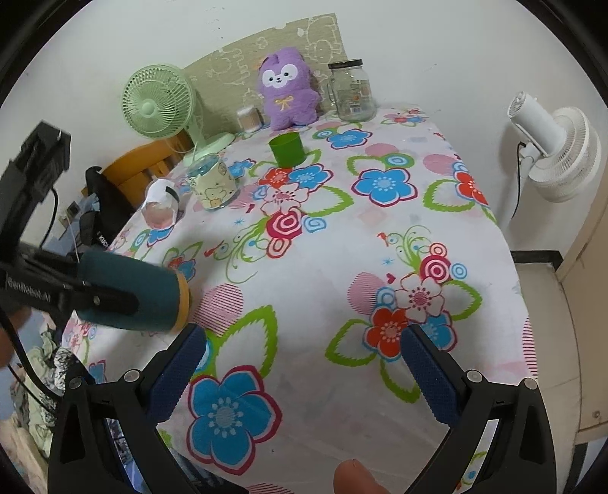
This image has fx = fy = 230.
Give the depth of pixel (x=178, y=316) relative to the camera. Tell me briefly.
Roughly 19.2 cm from the viewpoint.
Hey, which is nearer the camera, pixel (x=390, y=275) or pixel (x=160, y=265)? Tell me briefly.
Going with pixel (x=390, y=275).
Looking at this photo, what's the depth of pixel (x=395, y=350)? Answer in a sentence.
The depth is 14.4 cm.
